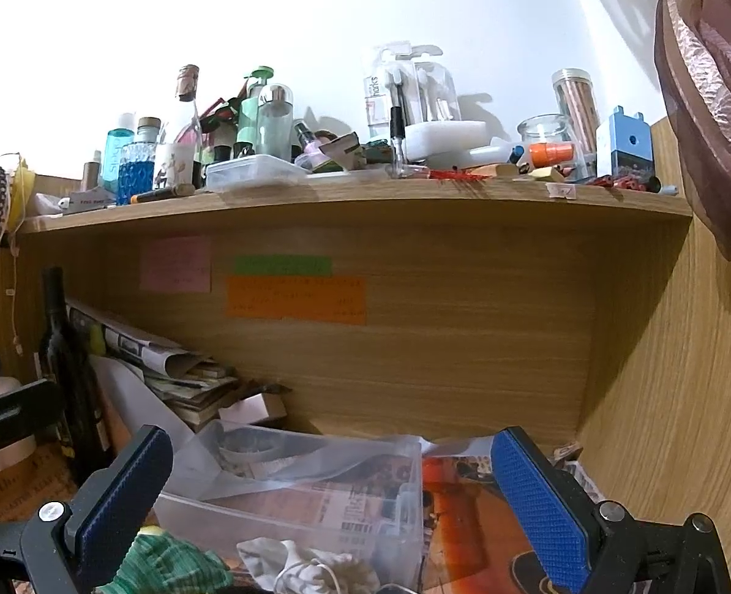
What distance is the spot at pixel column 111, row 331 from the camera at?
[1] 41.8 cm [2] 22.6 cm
[1] 41.8 cm
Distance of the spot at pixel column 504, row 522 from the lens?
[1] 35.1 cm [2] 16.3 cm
[1] 35.1 cm
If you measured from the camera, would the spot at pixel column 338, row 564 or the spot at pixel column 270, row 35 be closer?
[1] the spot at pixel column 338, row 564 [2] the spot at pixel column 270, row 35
[1] the spot at pixel column 338, row 564
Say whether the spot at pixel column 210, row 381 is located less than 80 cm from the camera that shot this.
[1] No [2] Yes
[2] Yes
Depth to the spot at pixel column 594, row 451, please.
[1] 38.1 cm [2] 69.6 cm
[1] 38.1 cm
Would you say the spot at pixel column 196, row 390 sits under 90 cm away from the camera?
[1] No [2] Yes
[2] Yes
